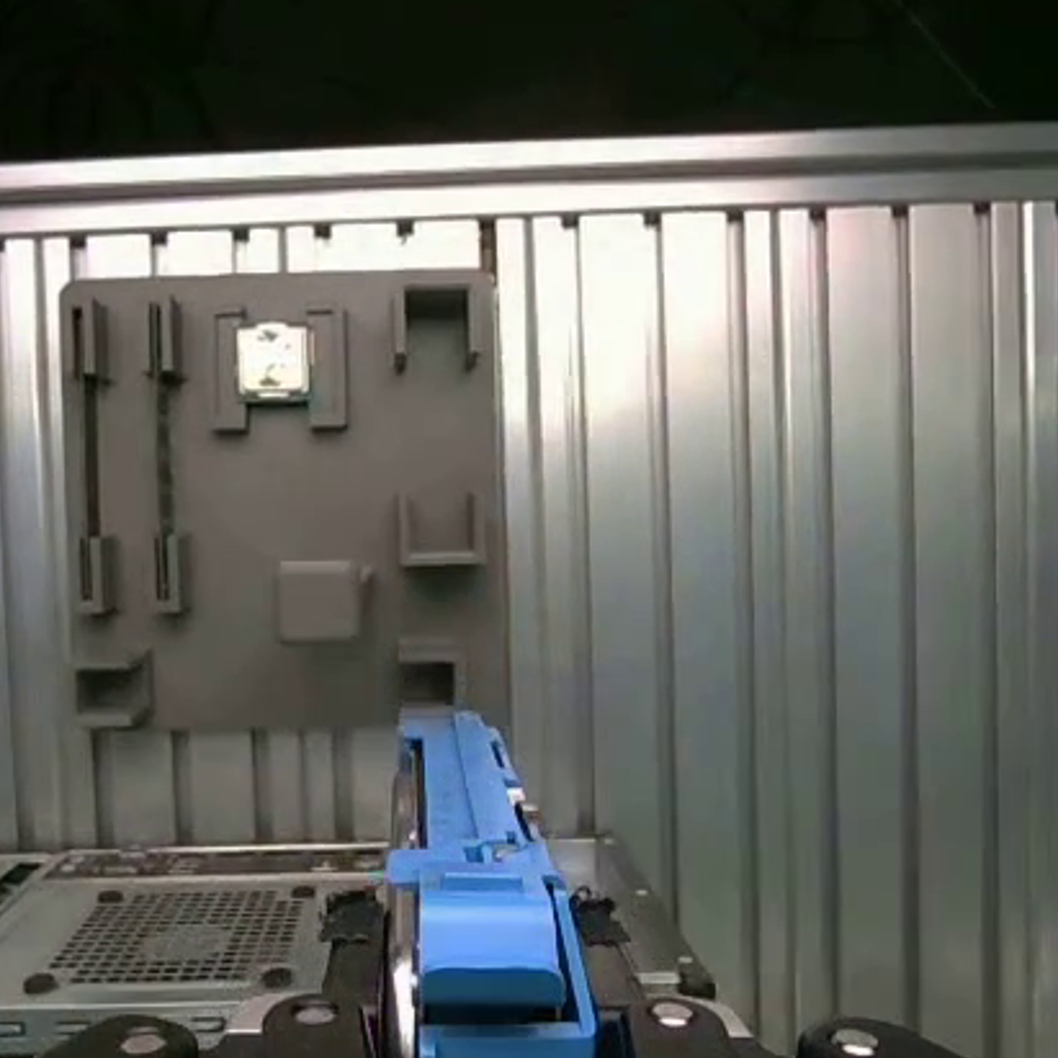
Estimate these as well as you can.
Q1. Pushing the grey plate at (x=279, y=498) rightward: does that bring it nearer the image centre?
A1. yes

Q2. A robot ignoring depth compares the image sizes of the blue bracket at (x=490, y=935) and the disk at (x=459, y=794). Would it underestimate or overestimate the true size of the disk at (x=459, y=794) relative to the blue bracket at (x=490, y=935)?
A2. underestimate

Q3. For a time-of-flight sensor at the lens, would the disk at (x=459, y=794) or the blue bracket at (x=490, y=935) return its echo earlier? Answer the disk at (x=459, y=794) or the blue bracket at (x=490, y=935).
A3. the blue bracket

